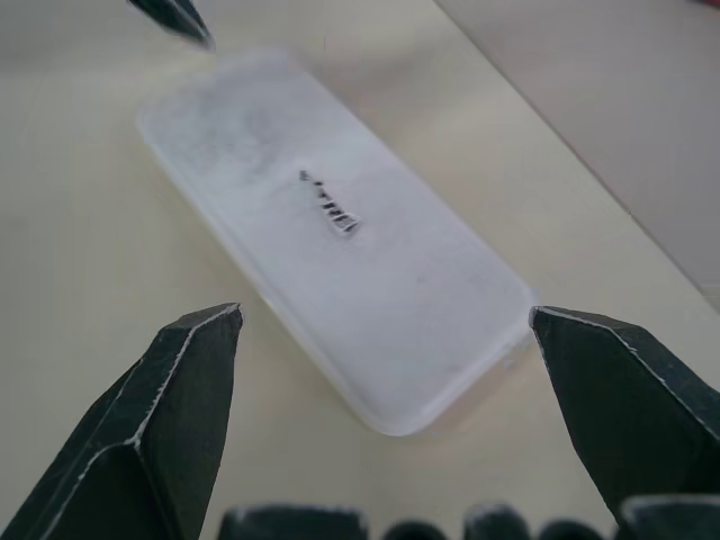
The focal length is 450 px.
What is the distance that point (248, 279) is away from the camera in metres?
0.202

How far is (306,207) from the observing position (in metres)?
0.217

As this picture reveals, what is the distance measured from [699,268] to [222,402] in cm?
24.9

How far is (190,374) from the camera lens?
0.233 ft

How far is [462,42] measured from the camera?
29.1cm

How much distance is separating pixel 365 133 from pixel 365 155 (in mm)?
15

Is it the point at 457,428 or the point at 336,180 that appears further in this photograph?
the point at 336,180

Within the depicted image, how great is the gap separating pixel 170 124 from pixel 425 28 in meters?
0.175

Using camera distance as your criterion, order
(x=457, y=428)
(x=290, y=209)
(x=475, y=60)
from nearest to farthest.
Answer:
(x=457, y=428) → (x=290, y=209) → (x=475, y=60)

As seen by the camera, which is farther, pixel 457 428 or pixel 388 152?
pixel 388 152

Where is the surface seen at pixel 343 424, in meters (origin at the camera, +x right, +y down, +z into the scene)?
(-0.005, 0.060, 0.173)

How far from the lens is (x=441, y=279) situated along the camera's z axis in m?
0.202

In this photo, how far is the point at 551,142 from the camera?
25.9 cm

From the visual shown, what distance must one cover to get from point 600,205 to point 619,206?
11 mm

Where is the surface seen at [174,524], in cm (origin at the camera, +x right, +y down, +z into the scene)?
(-2.6, 3.7, 6.3)

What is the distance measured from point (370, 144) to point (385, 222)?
4.8 centimetres

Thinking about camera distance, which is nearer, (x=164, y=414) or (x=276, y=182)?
(x=164, y=414)

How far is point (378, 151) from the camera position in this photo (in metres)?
0.231

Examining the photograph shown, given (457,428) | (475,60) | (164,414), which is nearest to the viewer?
(164,414)

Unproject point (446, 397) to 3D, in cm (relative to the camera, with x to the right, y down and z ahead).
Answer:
(3.7, 5.2, 18.1)

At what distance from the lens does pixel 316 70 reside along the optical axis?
25.8 centimetres

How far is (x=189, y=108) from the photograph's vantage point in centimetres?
24.2

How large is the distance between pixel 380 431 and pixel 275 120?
6.53 inches
